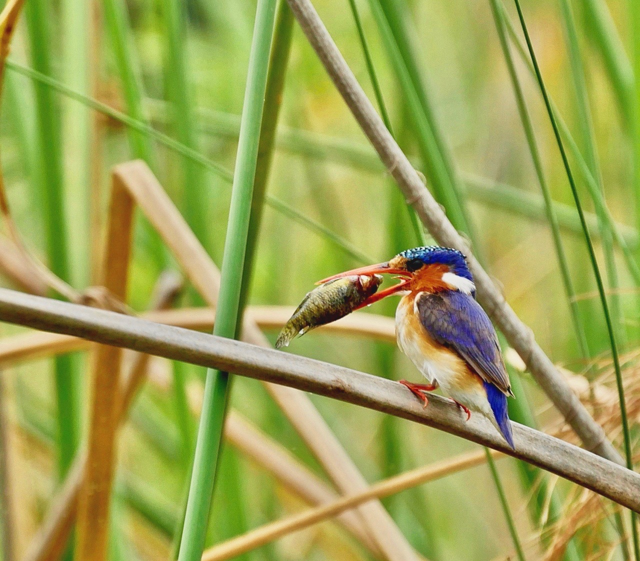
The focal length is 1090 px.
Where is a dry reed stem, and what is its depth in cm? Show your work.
Location: (254, 335)
Edge pixels: (126, 163), (404, 556)
Size in the image = sqrt((404 - 126)^2 + (556 - 163)^2) = 481 px
Actual size: about 21.0 cm
Depth = focal length * actual size / size in the image = 1090 * 21.0 / 481 = 47.6 cm
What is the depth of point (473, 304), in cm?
34.5
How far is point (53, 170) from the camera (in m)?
0.441
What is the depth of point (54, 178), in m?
0.442
